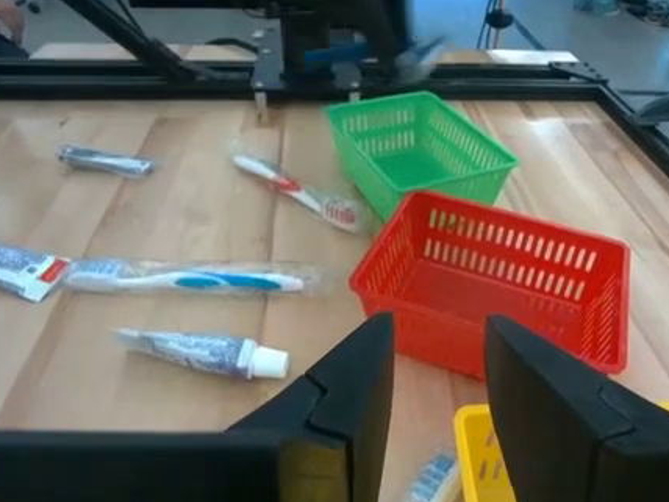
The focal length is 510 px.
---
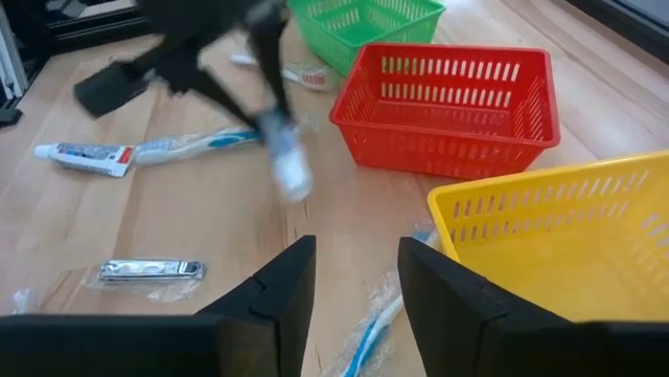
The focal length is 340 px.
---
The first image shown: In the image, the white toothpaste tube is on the left.
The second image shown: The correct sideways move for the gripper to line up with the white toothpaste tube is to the left.
